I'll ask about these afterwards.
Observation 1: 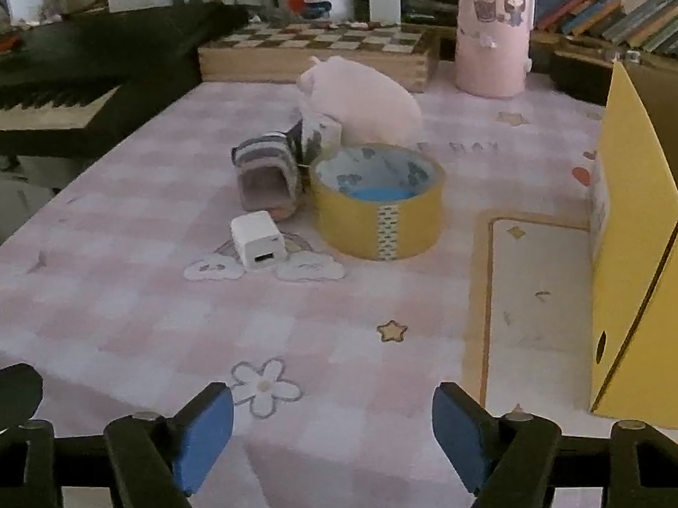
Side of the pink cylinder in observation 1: right.
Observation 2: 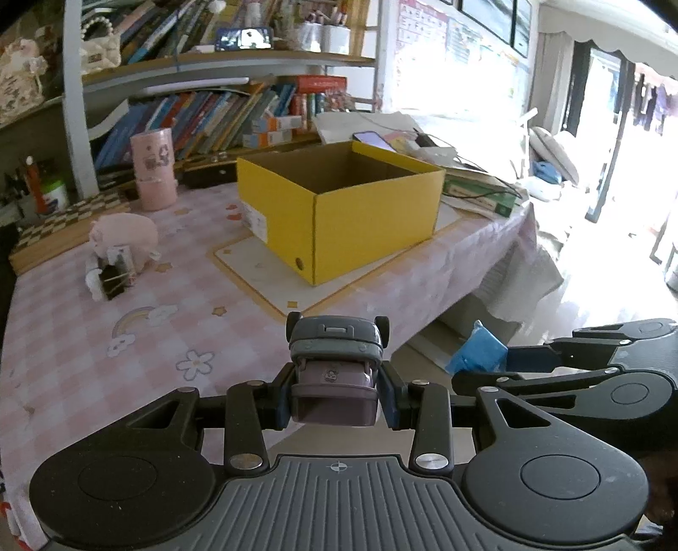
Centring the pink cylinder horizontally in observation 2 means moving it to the right.
